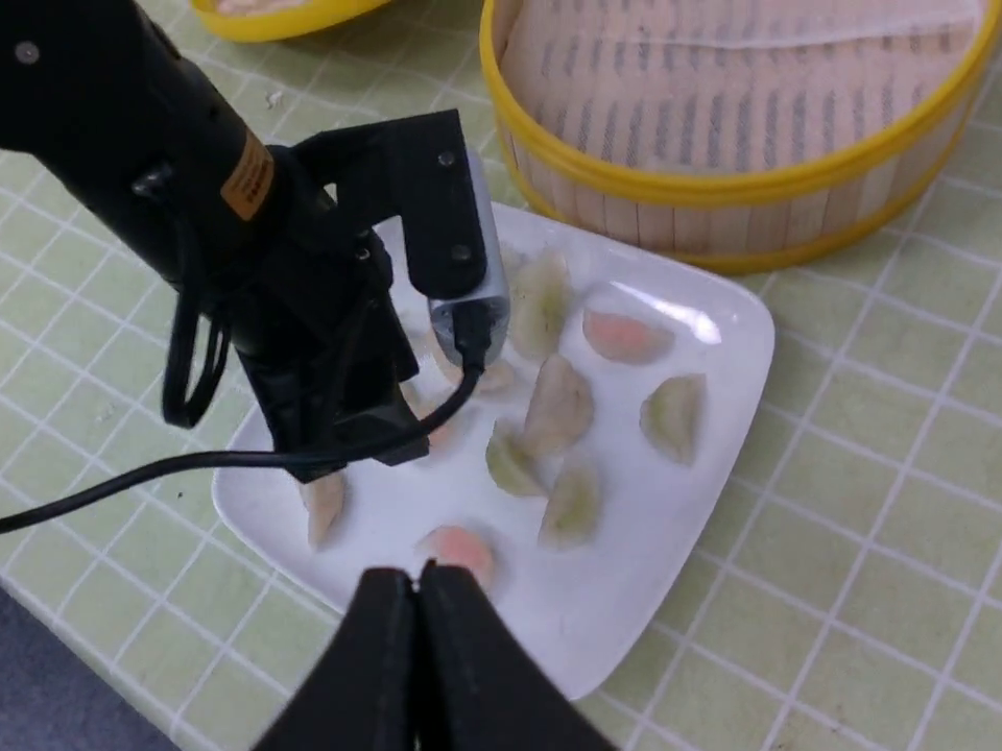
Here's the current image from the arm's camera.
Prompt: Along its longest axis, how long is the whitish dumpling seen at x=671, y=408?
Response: 1.6 in

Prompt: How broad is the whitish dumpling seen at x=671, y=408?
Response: 1.1 in

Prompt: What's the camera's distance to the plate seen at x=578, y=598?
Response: 17.9 in

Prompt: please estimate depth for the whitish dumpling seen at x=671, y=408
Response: 18.7 in

